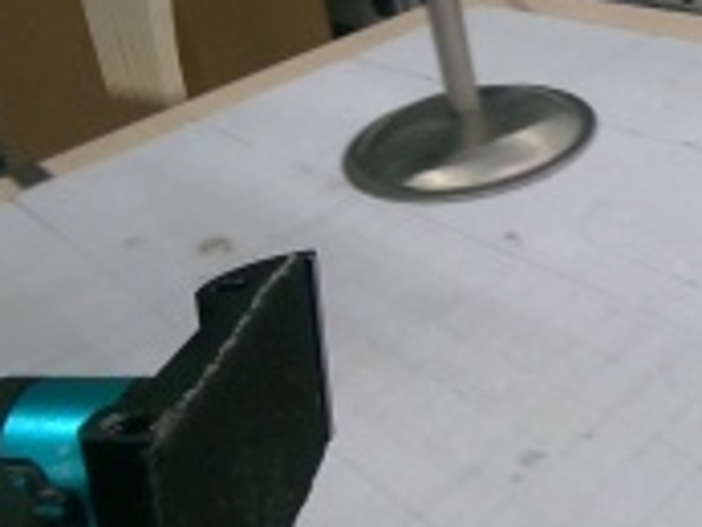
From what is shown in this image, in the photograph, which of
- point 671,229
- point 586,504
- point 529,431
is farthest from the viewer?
point 671,229

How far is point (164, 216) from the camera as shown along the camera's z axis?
0.522 metres

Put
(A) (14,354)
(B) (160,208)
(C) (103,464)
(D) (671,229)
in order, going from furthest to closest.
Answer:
1. (B) (160,208)
2. (A) (14,354)
3. (D) (671,229)
4. (C) (103,464)

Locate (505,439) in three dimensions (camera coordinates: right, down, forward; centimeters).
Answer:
(5.3, 6.1, 29.8)

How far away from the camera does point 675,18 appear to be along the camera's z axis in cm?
61.2

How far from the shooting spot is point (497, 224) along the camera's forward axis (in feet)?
1.388

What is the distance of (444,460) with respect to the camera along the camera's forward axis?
30.0 centimetres

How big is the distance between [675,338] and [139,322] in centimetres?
24.1

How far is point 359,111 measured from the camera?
0.590 metres

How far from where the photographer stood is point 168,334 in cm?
41.5

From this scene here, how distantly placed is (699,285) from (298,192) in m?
0.242

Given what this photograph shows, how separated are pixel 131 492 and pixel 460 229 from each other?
36.7 cm

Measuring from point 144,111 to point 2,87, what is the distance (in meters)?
0.252

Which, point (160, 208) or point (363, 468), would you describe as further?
point (160, 208)

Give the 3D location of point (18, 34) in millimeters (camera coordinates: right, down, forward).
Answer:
(-574, -408, 1732)

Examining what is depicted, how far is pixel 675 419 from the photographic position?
28.3 cm

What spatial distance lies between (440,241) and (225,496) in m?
0.349

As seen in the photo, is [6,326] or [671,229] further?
[6,326]

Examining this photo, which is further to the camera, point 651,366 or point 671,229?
point 671,229

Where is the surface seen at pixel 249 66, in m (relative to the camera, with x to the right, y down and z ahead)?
(-0.206, -0.426, 2.001)

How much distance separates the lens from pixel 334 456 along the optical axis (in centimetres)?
31.7

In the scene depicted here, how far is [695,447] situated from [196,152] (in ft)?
1.321

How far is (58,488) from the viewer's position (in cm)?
7.8
